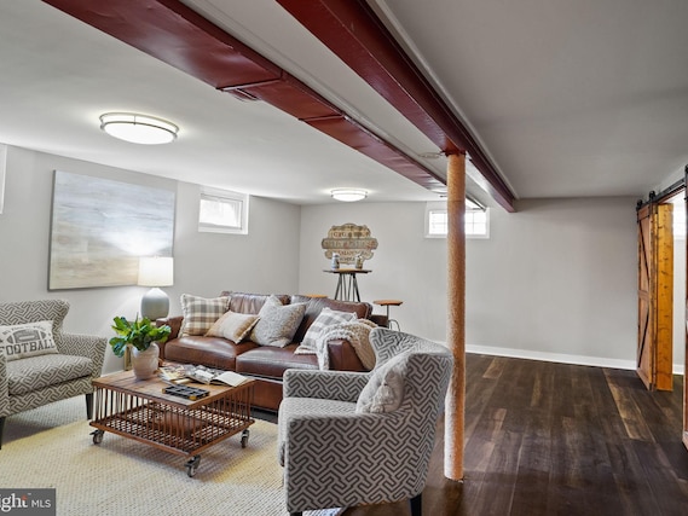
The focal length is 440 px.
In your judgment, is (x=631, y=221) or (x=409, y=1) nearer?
(x=409, y=1)

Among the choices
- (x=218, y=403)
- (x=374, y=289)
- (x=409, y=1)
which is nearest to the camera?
(x=409, y=1)

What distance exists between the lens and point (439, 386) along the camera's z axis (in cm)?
215

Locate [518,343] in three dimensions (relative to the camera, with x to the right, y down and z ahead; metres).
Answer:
(2.51, 1.24, 6.20)

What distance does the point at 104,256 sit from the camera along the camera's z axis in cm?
465

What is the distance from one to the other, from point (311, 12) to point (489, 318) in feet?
19.0

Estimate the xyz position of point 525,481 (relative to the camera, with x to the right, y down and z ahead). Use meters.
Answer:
(1.12, 1.38, 2.65)

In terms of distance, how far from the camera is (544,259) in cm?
606

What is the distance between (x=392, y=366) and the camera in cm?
212

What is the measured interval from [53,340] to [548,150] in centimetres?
433

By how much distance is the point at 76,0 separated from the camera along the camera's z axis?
50.6 inches

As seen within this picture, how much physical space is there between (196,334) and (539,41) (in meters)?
3.94

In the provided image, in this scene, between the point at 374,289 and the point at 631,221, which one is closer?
the point at 631,221

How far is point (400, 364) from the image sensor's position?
6.84 ft

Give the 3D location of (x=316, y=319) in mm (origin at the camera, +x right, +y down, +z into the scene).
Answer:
(-260, 582, 4137)

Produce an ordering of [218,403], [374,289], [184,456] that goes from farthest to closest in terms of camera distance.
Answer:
[374,289] > [218,403] > [184,456]

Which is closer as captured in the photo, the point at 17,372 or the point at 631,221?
the point at 17,372

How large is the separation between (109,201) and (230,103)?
272 cm

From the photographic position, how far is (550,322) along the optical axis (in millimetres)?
6015

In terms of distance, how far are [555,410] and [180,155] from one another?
4.18 meters

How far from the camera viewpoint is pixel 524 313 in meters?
6.17

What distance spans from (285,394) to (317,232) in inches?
202

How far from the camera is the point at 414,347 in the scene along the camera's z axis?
246 cm
